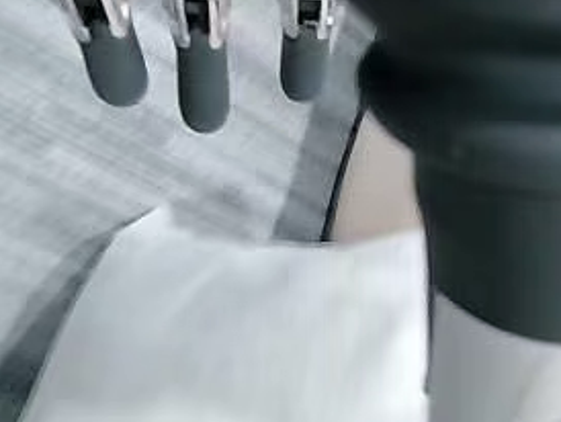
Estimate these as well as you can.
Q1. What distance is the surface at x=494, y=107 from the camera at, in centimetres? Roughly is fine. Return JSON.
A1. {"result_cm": 6}

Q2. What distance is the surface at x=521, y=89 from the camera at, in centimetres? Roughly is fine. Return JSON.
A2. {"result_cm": 6}

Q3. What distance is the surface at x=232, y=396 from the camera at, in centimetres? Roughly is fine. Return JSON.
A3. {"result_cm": 33}

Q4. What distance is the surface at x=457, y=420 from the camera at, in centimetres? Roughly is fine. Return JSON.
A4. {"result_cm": 9}

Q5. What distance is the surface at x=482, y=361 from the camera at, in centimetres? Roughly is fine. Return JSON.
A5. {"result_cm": 8}

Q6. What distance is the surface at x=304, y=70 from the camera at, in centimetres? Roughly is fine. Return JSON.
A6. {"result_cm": 17}

